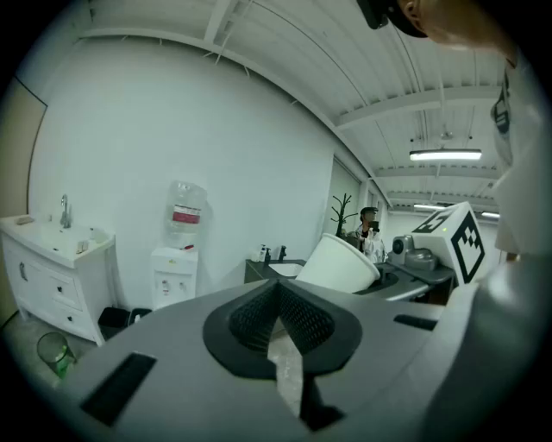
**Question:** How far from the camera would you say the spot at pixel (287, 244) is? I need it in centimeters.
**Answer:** Depth: 149.7cm.

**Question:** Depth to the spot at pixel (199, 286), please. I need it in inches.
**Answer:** The camera is 39.4in from the spot at pixel (199, 286).

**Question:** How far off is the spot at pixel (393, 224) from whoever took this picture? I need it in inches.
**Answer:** Roughly 150.3in from the viewpoint.

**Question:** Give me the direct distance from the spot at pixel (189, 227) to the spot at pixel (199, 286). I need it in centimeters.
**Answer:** Roughly 62.8cm in a straight line.

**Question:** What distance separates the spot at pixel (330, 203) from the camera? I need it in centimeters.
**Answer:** Looks like 205.1cm.

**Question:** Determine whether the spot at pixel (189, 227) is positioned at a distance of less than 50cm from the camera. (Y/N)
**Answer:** N

